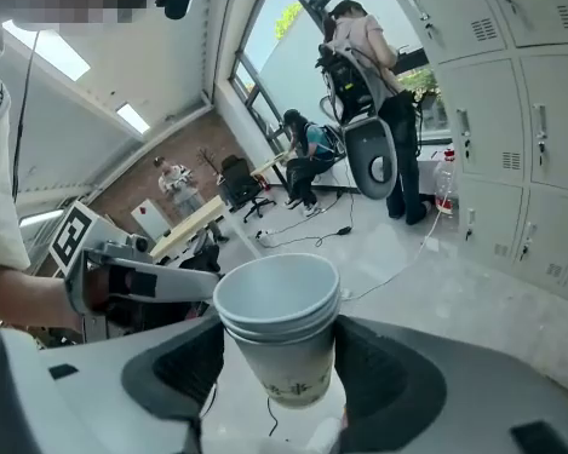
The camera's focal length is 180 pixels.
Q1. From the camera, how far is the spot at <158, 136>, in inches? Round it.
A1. ~137 in

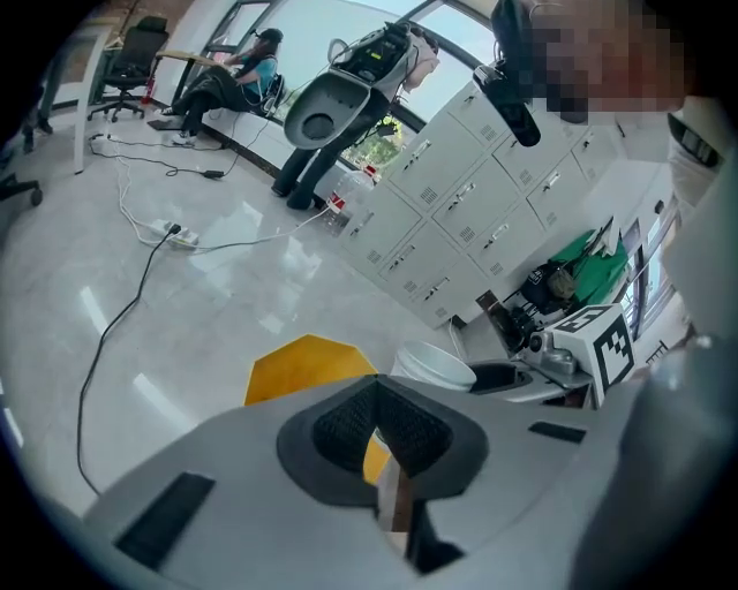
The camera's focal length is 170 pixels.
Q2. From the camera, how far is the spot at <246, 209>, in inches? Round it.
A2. ~31 in

